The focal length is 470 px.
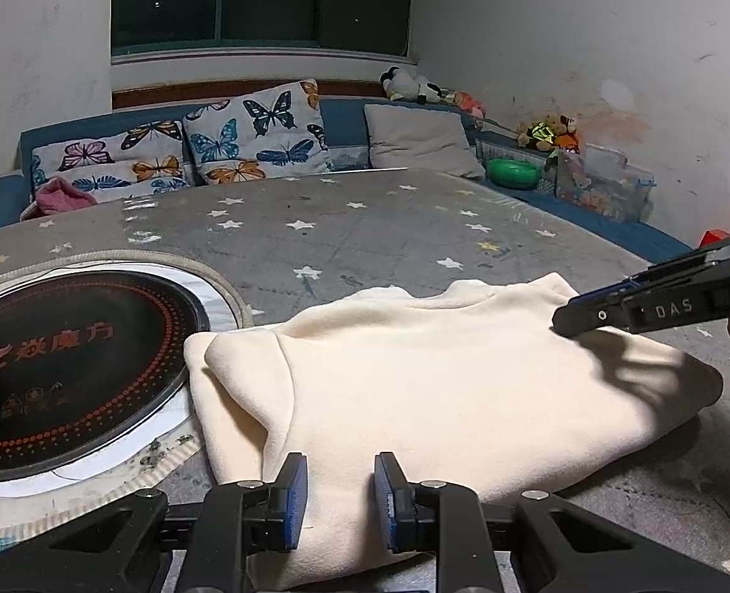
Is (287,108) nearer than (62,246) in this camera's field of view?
No

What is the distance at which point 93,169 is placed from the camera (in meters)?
1.472

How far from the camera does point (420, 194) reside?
623mm

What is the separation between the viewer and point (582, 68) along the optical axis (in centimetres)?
204.1

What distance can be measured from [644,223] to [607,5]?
1148 millimetres

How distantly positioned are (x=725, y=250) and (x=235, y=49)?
2618mm

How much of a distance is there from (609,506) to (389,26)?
340.4cm

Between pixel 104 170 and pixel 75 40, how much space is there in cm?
66.1

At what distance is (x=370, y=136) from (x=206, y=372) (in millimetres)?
2162

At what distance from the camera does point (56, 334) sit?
0.888 ft

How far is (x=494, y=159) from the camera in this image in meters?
2.212

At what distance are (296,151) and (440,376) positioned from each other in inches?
73.44

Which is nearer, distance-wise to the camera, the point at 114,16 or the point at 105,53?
the point at 105,53

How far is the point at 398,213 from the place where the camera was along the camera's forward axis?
1.767 feet

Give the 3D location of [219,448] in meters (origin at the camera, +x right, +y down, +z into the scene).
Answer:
(-0.060, 0.062, 0.179)

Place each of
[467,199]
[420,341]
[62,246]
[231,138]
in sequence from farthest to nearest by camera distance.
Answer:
[231,138]
[467,199]
[62,246]
[420,341]

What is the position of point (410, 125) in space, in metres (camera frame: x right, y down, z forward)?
(0.232, -0.863, 2.242)

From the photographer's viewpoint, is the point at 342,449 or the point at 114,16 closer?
the point at 342,449

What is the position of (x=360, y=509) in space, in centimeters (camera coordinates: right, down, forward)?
(-0.1, 7.2, 14.7)

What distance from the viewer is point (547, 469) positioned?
16.9cm

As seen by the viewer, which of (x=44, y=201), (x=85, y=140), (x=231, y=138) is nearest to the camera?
(x=44, y=201)

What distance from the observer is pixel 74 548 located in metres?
0.063

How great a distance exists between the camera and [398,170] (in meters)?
0.763
